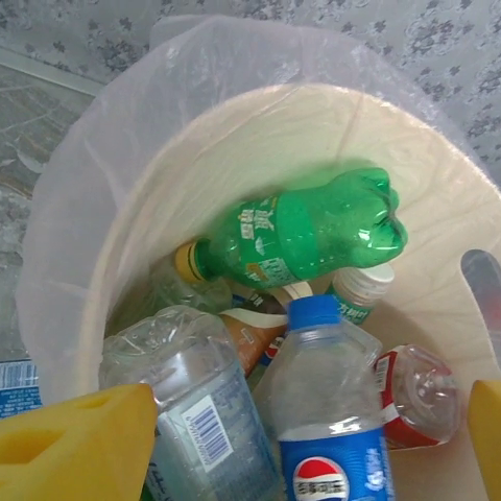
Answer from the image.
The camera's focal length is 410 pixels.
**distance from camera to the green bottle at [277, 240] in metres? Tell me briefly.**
Somewhere near 0.250 m.

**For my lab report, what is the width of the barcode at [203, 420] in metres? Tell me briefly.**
Best guess: 0.014 m.

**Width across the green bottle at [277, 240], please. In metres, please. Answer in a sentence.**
I'd estimate 0.056 m.

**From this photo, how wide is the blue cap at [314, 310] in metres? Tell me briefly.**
Maybe 0.016 m.

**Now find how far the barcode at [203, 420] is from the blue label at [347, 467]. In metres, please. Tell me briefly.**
Looks like 0.068 m.

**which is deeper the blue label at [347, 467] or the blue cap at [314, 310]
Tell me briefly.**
Looks like the blue cap.

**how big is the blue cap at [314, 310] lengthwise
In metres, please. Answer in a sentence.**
That's around 0.028 m.

